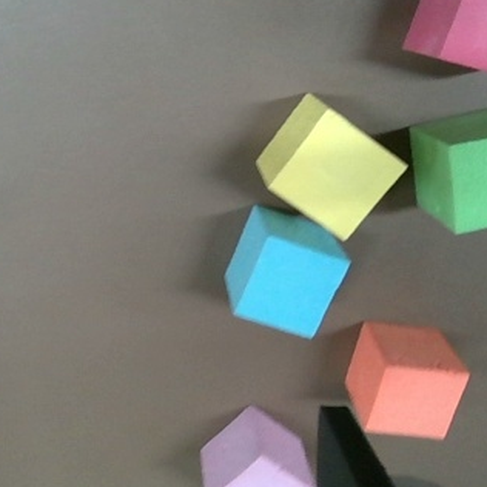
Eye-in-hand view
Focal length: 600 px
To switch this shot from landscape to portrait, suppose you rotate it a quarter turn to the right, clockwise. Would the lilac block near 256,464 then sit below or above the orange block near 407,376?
Above.
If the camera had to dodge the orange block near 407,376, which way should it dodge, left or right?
Left.
